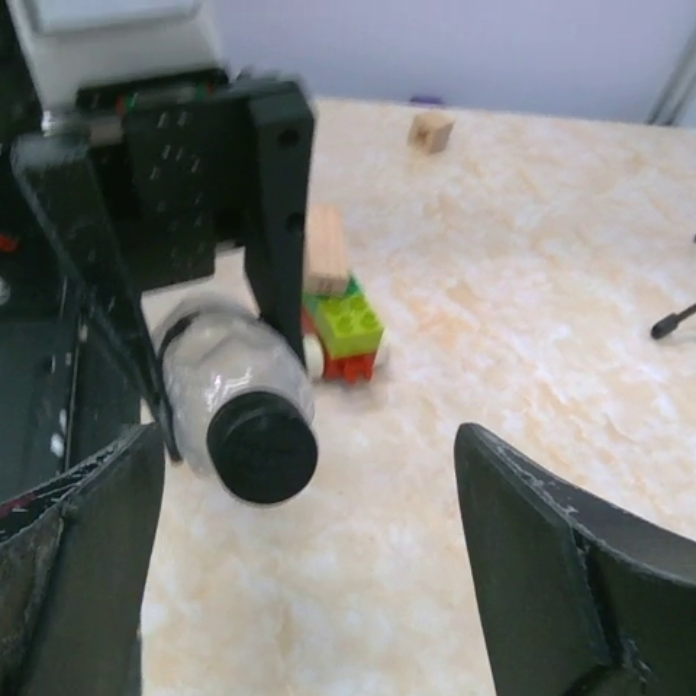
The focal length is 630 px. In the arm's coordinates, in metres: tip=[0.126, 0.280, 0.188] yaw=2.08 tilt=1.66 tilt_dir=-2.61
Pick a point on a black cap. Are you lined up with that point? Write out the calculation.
Black cap: at (261, 447)
Spot straight below the gripper: (235, 685)
Offset right in the image ≈ -0.009 m (measured parallel to the ground, though from here the point appears right of the landing spot)
Offset up in the image ≈ 0.013 m
Image right, in the arm's axes = (cos(yaw), sin(yaw)) = (cos(2.08), sin(2.08)) = (-0.487, 0.873)
Image up, in the arm's axes = (-sin(yaw), cos(yaw)) = (-0.873, -0.487)
Move = offset right · image right + offset up · image up = -0.009 · (-0.487, 0.873) + 0.013 · (-0.873, -0.487) = (-0.007, -0.014) m
Goal = tip + move = (0.126, 0.280) + (-0.007, -0.014) = (0.119, 0.266) m
Distance to move = √((-0.007)² + (-0.014)²) = 0.016 m
Lined up (within 0.02 m)? 0.016 < 0.02, so yes
